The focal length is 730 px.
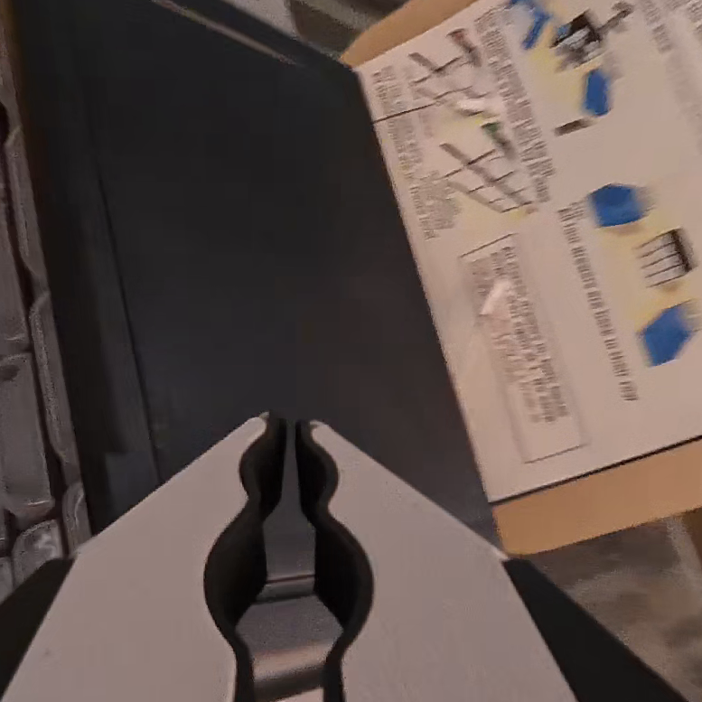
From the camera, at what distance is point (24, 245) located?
0.731 feet

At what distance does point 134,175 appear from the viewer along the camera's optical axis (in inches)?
9.10

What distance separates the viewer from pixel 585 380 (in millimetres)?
394

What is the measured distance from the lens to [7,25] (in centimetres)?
23.8

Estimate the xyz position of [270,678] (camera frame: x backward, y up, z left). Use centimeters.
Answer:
(-17.9, -8.8, 2.2)

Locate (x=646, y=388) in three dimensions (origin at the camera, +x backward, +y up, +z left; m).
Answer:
(-0.381, -0.025, -0.147)

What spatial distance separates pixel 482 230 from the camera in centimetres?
43.7

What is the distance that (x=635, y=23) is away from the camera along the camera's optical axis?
0.427 meters

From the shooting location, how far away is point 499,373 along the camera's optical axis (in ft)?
1.350

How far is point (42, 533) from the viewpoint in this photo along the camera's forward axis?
0.222m

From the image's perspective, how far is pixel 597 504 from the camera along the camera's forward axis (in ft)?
1.241
